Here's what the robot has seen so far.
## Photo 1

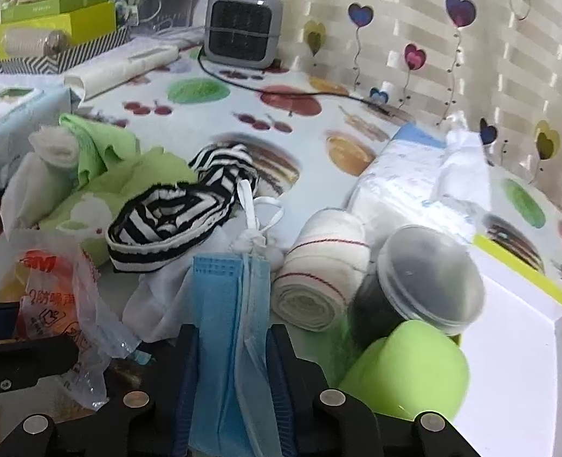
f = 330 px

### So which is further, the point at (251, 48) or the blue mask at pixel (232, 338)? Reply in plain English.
The point at (251, 48), by depth.

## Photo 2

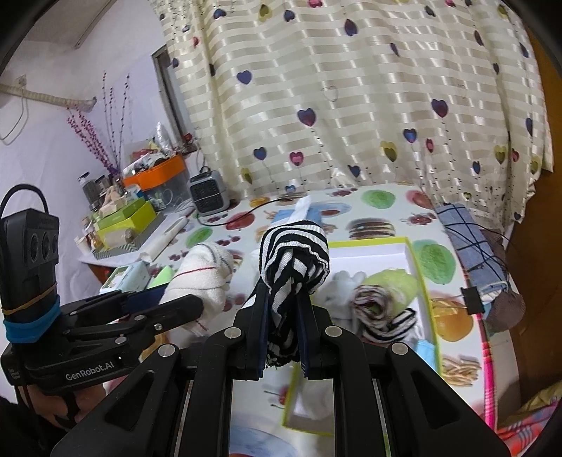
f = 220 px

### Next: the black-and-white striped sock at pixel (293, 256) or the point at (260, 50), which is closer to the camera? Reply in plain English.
That would be the black-and-white striped sock at pixel (293, 256).

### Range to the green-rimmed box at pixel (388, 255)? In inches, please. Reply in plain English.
Roughly 12.8 inches from the viewpoint.

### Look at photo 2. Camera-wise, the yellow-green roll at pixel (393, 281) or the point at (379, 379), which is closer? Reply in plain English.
The point at (379, 379) is in front.

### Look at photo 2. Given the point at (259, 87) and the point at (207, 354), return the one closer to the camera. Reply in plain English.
The point at (207, 354).

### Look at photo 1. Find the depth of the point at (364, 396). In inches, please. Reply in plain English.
About 5.0 inches from the camera.

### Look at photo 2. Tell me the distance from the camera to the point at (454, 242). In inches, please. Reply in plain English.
Maybe 19.6 inches.

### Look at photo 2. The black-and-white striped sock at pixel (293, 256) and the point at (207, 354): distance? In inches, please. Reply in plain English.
Close to 2.4 inches.

